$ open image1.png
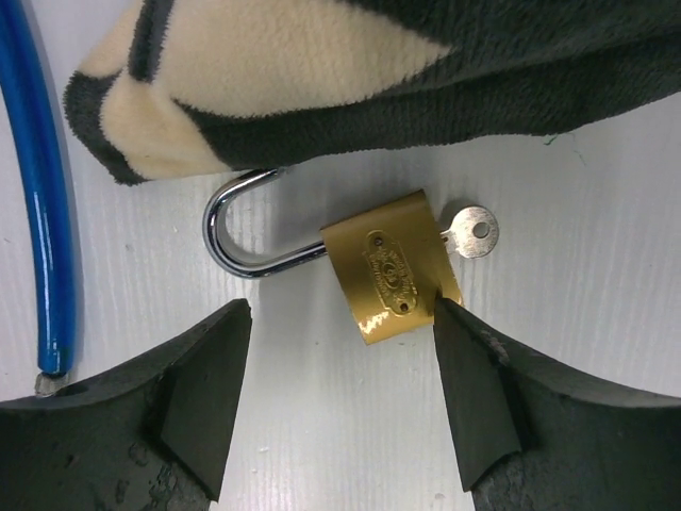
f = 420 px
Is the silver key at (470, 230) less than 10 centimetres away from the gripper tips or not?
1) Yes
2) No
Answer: 1)
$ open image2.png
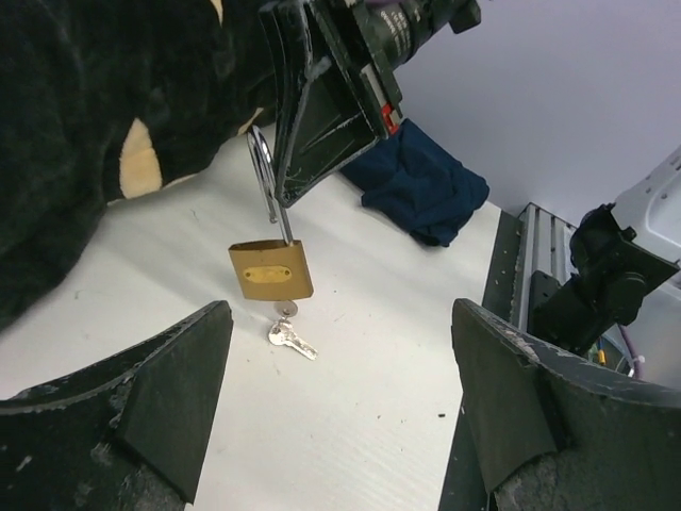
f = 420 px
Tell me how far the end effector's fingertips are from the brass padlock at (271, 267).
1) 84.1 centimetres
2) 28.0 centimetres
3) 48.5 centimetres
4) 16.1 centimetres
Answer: 4)
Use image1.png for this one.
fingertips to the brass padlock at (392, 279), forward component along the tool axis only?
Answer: 0.6 centimetres
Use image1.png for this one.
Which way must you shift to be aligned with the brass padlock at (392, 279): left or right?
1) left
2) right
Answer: 2)
